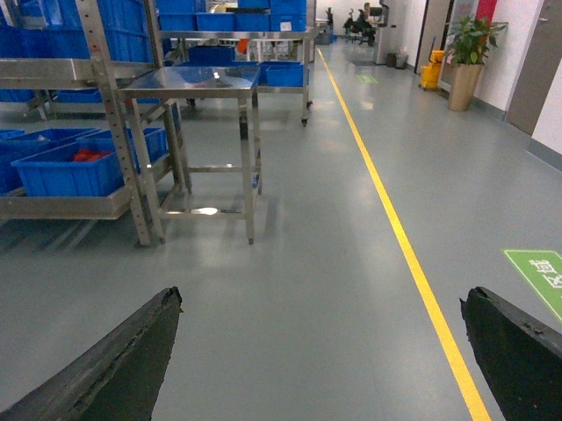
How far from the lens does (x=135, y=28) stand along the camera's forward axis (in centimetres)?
179.2

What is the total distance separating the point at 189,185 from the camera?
2.305 m

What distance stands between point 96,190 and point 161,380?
1.624 meters

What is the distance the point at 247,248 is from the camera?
71.31 inches

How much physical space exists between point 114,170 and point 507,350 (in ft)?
5.788

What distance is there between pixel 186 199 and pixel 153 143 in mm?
398

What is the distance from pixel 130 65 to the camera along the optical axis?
1.676m

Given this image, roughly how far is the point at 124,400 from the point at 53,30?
2066 millimetres

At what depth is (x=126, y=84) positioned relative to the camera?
158.1cm

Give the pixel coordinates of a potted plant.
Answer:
[471, 45]

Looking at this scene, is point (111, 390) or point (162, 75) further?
point (162, 75)

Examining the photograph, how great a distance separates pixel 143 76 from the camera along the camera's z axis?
1688mm

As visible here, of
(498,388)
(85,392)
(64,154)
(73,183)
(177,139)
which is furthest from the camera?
(177,139)

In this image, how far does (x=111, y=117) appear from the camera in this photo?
143.9cm

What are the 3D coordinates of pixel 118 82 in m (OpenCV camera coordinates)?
(-0.720, -0.578, 1.505)

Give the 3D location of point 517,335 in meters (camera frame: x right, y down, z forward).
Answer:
(0.053, 0.027, 0.081)

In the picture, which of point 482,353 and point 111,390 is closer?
point 111,390

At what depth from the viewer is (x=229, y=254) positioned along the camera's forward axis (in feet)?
5.793
